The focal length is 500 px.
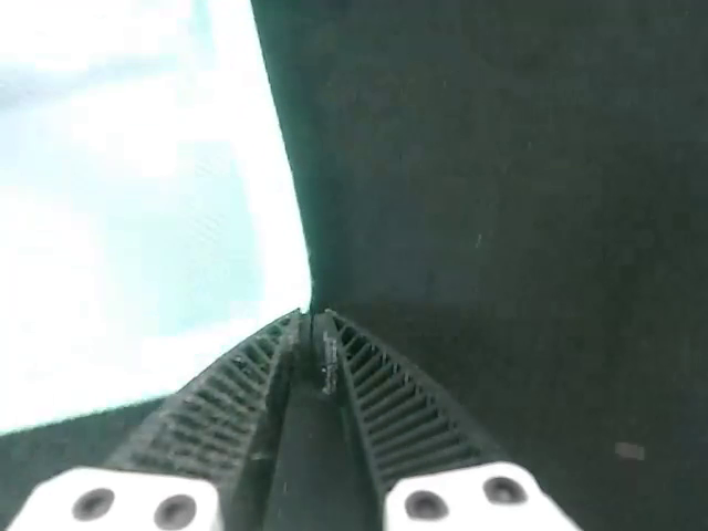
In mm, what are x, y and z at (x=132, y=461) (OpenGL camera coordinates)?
(-35, -33, -82)

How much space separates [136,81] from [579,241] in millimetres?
145

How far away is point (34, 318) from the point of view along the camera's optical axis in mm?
144

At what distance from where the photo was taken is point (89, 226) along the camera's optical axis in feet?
0.48

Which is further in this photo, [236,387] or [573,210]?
[573,210]

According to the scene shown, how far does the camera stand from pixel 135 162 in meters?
0.15

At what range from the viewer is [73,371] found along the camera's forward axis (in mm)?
145

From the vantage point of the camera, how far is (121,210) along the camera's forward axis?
14.8 centimetres

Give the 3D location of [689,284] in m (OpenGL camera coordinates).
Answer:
(0.107, -0.008, -0.158)

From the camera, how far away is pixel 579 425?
0.15 meters

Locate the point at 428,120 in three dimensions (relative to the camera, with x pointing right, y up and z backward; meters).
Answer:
(0.025, 0.043, -0.156)

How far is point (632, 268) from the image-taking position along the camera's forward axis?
0.16m

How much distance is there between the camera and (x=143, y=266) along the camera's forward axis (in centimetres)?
14.9

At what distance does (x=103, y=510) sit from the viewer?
0.07 m

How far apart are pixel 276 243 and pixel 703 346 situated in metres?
0.14

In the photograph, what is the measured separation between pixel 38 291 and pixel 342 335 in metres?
0.09

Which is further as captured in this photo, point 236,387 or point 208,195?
point 208,195

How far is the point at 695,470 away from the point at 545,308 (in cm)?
6.7

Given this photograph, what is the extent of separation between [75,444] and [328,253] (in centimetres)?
8.9

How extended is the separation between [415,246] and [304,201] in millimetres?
36
